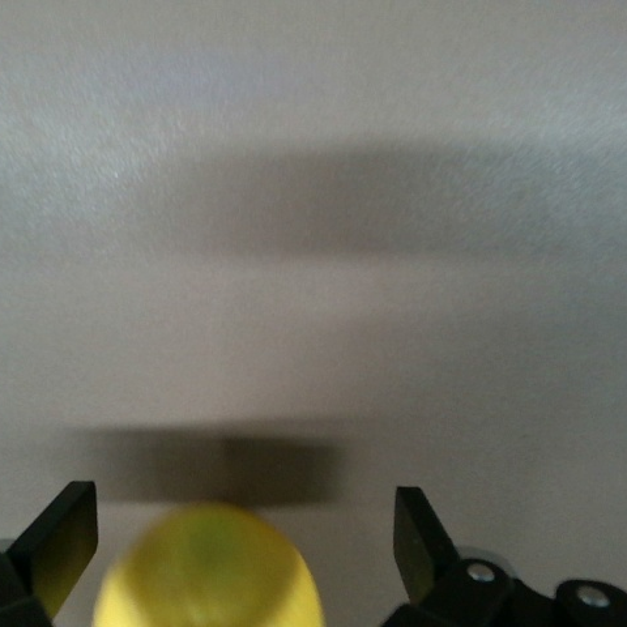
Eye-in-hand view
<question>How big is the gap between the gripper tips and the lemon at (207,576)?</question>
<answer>About 36 mm.</answer>
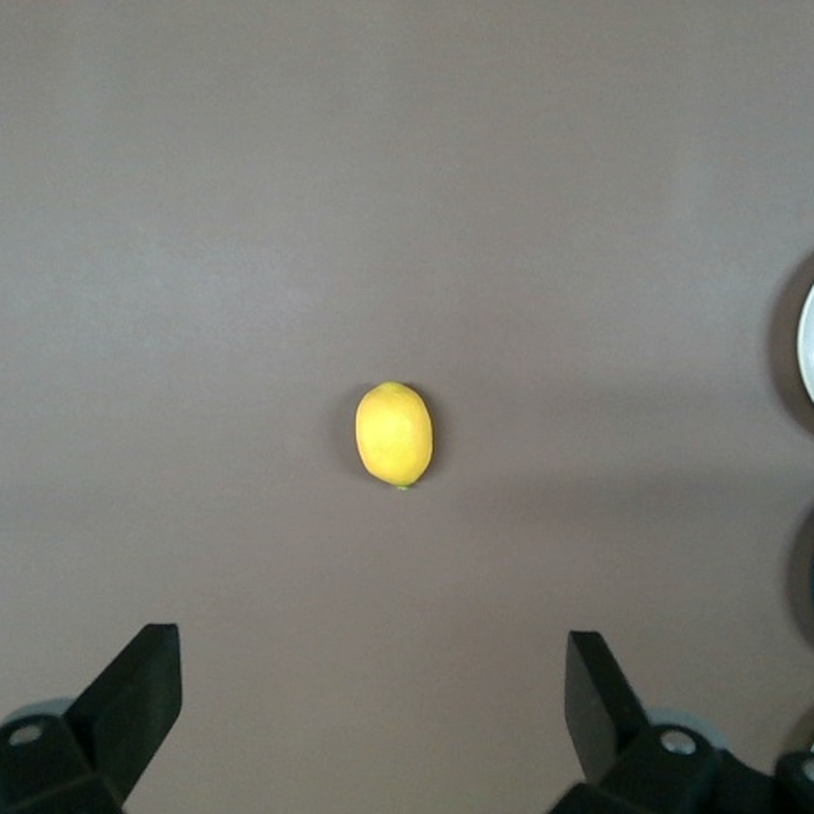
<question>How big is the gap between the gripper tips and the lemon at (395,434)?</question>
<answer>About 360 mm.</answer>
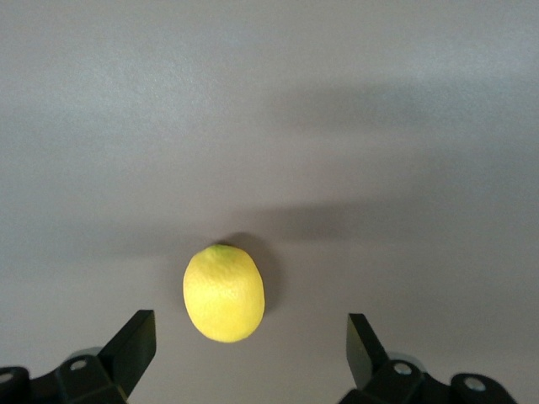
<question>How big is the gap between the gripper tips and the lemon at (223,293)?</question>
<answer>About 75 mm.</answer>
